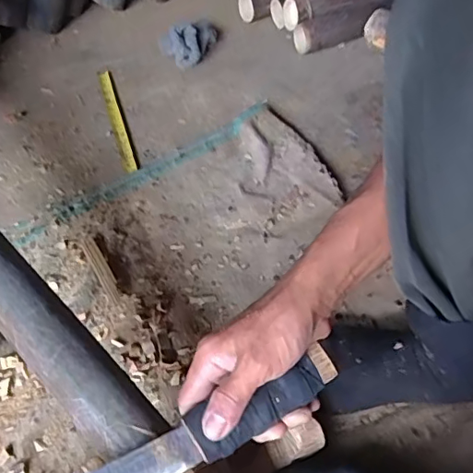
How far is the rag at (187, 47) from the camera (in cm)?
100.5
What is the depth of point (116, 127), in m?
0.92
